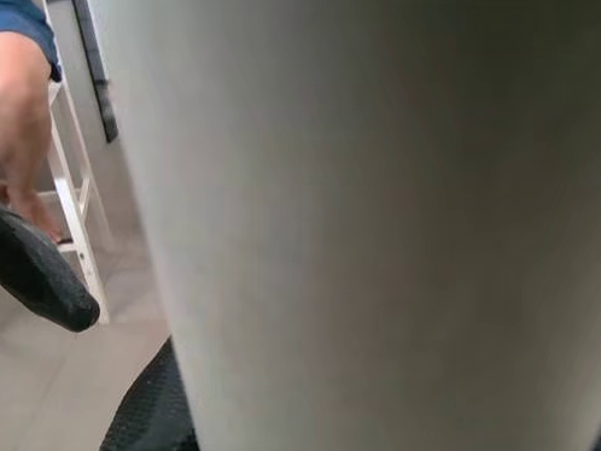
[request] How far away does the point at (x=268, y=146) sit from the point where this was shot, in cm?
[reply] ~5.0 centimetres
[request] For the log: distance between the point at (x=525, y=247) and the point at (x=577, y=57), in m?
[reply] ~0.018 metres
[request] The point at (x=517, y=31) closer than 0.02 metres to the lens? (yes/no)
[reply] no
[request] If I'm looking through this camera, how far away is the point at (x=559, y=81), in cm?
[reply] ~4.5 centimetres
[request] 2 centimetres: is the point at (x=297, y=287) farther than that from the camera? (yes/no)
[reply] yes
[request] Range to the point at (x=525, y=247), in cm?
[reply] ~5.0 centimetres
